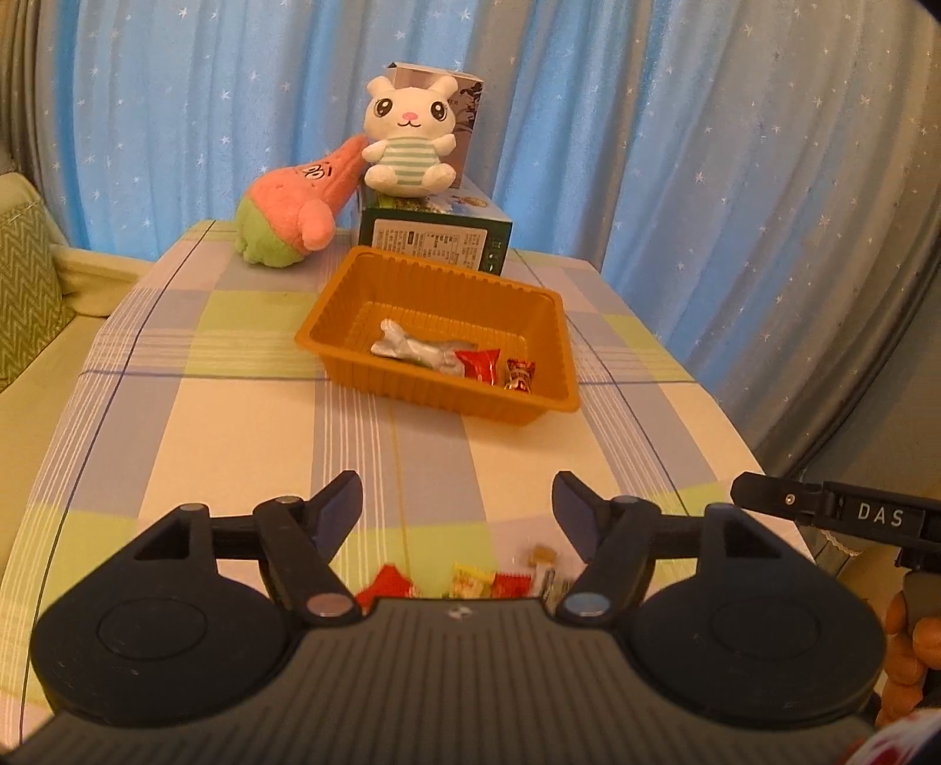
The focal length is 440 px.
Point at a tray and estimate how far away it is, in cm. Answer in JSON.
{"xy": [547, 406], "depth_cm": 39.6}
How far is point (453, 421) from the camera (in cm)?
44.0
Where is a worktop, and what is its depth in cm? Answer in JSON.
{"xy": [247, 424], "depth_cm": 37.5}
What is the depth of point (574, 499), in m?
0.116
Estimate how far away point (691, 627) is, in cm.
4.9
